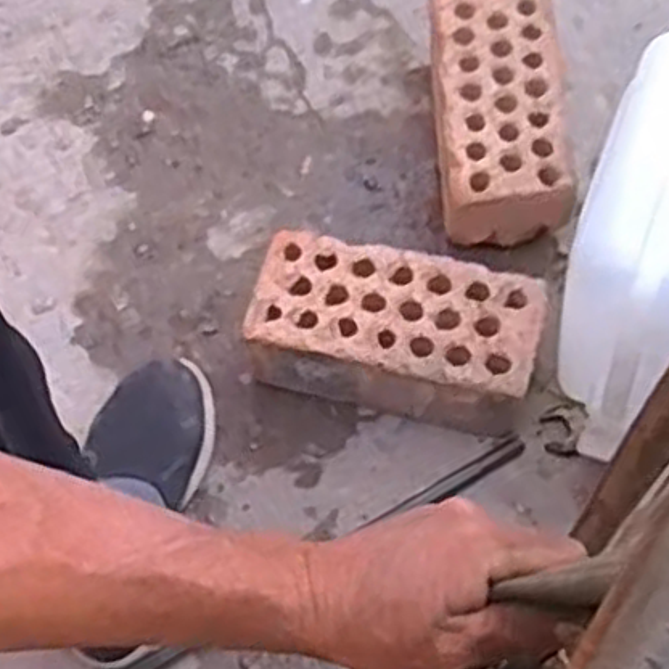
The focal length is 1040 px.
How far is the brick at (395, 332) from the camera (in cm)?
87.7
